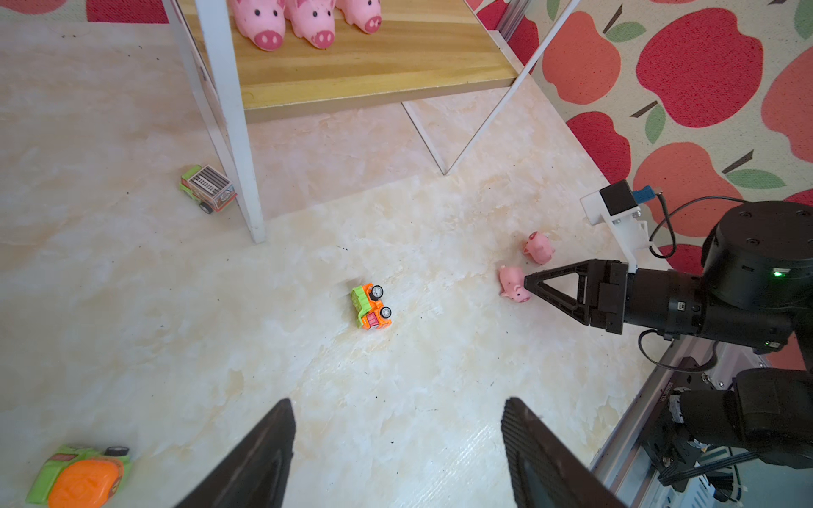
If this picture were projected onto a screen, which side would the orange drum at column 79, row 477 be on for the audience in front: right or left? Left
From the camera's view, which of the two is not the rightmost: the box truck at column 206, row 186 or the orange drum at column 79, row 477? The orange drum
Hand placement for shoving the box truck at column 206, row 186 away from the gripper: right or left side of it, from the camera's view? Right
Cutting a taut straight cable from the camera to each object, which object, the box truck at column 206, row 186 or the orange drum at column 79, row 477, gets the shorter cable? The orange drum
